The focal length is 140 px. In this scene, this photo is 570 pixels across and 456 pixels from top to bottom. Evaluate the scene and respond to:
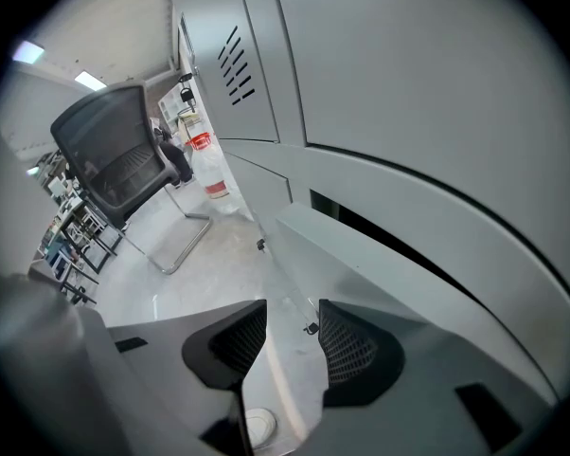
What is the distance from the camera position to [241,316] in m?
0.072

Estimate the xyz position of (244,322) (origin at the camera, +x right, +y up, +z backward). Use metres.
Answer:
(-0.023, -0.053, -0.071)

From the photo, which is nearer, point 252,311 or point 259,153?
point 252,311

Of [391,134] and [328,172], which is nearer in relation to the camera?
[391,134]

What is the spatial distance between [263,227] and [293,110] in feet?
1.053

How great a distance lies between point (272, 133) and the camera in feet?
0.323

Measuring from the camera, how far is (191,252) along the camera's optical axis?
0.806m

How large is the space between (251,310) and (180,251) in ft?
3.318

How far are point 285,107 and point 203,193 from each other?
160.0cm

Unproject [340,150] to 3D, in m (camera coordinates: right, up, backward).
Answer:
(0.026, 0.038, -0.062)

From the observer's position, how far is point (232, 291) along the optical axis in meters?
0.578

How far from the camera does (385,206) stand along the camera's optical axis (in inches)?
2.11

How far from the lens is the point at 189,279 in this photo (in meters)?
0.670

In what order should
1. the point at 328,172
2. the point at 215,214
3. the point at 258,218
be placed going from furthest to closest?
the point at 215,214, the point at 258,218, the point at 328,172

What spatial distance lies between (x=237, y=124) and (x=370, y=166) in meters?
0.166

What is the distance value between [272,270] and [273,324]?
0.727ft

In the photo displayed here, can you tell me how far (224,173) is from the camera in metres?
0.686

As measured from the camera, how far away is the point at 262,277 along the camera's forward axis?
1.954ft

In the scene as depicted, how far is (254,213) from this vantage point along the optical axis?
15.70 inches

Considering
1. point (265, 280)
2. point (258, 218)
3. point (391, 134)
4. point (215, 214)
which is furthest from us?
point (215, 214)

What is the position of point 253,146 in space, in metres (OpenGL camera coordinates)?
(-0.035, 0.088, -0.143)

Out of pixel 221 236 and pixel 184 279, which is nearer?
pixel 184 279

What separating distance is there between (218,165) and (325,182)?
0.837 meters
